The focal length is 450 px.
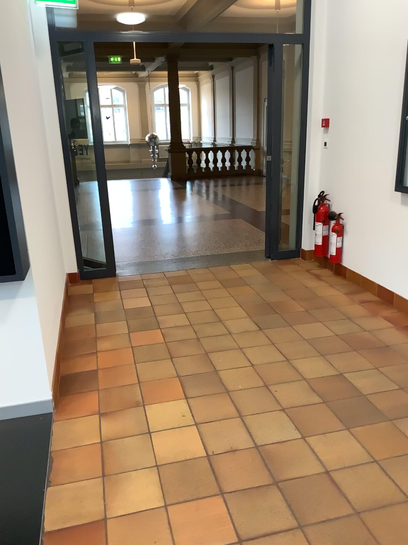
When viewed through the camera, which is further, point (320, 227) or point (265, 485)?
point (320, 227)

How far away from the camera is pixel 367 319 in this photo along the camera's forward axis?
3.64 m

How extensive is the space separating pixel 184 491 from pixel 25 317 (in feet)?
3.98

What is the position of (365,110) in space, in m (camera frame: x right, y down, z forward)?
(1.43, -1.37, 3.99)

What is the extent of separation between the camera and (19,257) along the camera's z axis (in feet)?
6.93

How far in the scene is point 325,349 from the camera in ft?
10.5

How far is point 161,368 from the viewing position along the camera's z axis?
298 centimetres

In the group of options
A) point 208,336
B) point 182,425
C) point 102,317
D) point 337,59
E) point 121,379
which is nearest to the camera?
point 182,425

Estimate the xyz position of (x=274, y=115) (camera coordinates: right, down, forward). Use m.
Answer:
(0.76, -1.61, 4.81)

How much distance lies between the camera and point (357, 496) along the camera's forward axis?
6.36ft

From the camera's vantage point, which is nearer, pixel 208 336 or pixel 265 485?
pixel 265 485

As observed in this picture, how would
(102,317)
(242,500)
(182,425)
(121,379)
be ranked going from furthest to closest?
(102,317) > (121,379) > (182,425) > (242,500)

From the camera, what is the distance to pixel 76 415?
8.27 ft

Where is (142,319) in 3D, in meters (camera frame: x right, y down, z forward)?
(-0.50, 0.44, 3.74)

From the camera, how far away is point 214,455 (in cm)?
218

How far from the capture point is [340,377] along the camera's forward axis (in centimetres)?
284

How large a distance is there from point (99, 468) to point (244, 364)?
3.99ft

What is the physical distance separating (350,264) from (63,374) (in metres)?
2.92

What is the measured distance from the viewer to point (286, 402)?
259 cm

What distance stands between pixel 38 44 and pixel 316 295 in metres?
3.32

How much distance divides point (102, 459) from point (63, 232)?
245cm

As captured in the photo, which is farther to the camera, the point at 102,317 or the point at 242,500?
the point at 102,317

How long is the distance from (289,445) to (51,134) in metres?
3.36
